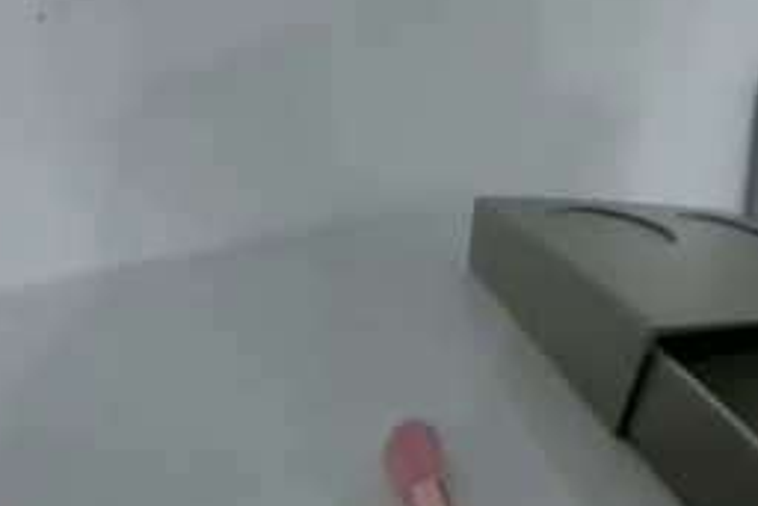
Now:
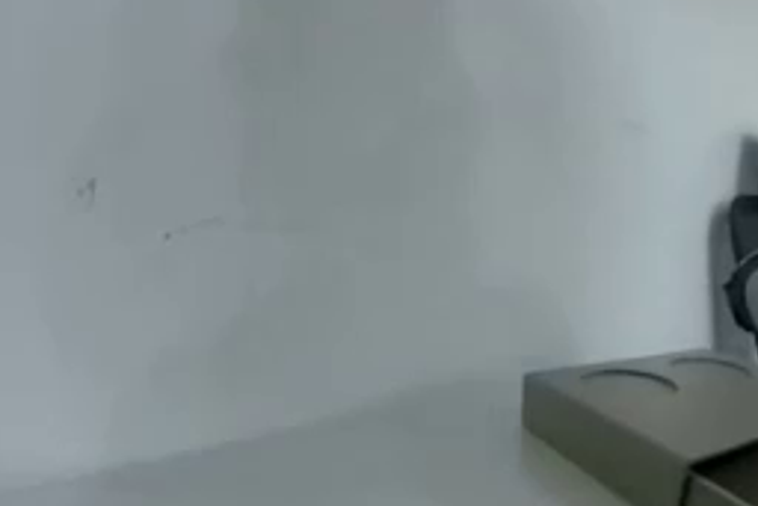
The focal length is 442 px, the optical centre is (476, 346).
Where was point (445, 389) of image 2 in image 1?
[393, 217]
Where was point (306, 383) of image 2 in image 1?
[214, 195]
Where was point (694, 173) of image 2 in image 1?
[752, 12]
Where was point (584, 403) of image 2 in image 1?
[543, 243]
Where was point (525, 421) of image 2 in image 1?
[472, 261]
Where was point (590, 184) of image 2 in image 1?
out of view
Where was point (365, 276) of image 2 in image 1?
[291, 65]
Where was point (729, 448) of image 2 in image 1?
[717, 325]
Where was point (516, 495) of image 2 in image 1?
[422, 348]
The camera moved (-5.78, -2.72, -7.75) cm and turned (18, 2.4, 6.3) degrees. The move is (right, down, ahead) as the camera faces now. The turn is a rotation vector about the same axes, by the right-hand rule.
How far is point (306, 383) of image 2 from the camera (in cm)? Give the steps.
Same point in image 1: (214, 195)
Lens distortion: too large to triangulate
Depth by eye ≈ 36.5 cm
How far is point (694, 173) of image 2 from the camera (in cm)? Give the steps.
Same point in image 1: (752, 12)
Lens distortion: too large to triangulate
Depth by eye ≈ 62.6 cm
